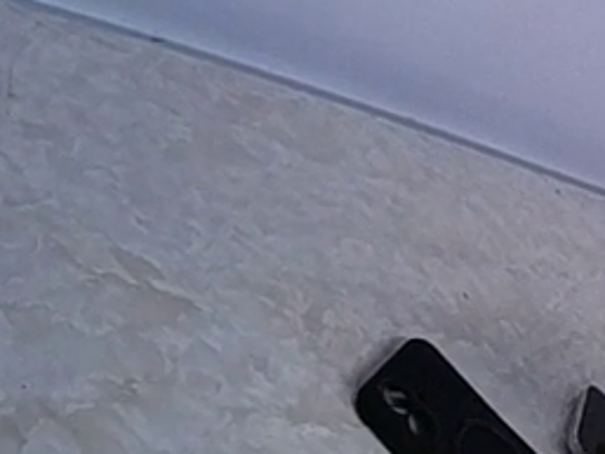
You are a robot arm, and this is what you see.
Query: Please identify which of point (x=57, y=19) and point (x=220, y=29) is nearest the camera.
Result: Point (x=57, y=19) is closer.
Query: Next, the distance between point (x=57, y=19) and point (x=220, y=29). (in centimetres) Round it.
Result: About 14 centimeters apart.
Query: Of point (x=168, y=111) and point (x=55, y=205), which one is farther from the camera?
Result: Point (x=168, y=111) is further.
Query: What's the z-distance of point (x=215, y=283) from the camera (centimetres)? Round it.
Result: Looks like 40 centimeters.
Query: Calculate the distance from point (x=55, y=205) to point (x=191, y=90). (in centimetres) Round it.
Result: Approximately 17 centimeters.
Query: Estimate the distance between the camera and point (x=191, y=90). (in centimetres) Round it.
Result: Roughly 51 centimeters from the viewpoint.
